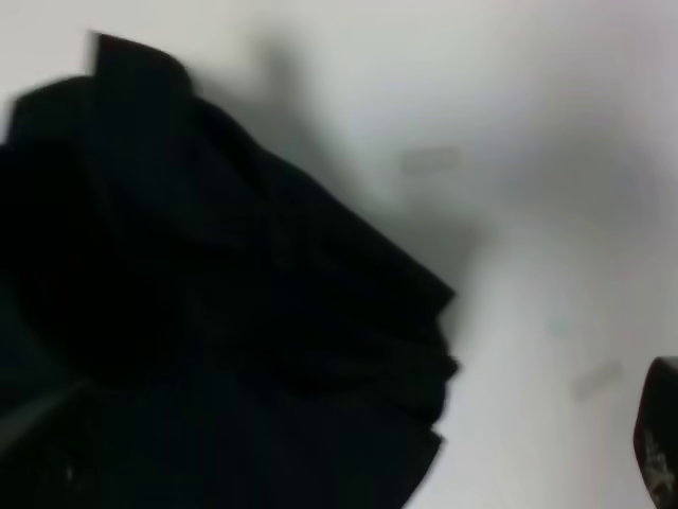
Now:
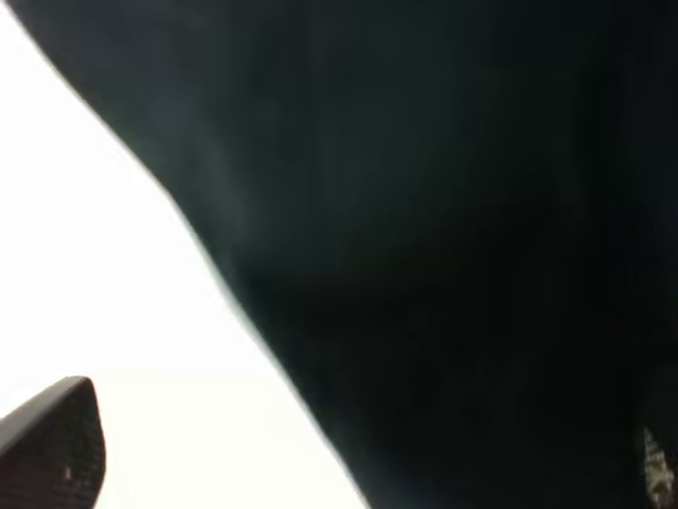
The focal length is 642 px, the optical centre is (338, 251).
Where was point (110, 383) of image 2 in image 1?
out of view
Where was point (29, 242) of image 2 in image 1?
out of view
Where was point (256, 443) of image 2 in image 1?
out of view
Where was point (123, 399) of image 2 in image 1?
out of view
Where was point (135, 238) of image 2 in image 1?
out of view
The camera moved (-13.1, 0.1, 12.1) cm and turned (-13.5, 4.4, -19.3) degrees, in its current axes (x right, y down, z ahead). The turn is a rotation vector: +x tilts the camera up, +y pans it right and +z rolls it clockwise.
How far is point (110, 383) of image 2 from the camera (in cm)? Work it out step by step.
Same point in image 1: out of view, so can't triangulate
Depth ≈ 19.2 cm
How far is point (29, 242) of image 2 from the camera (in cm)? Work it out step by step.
Same point in image 1: out of view, so can't triangulate
Depth ≈ 17.6 cm
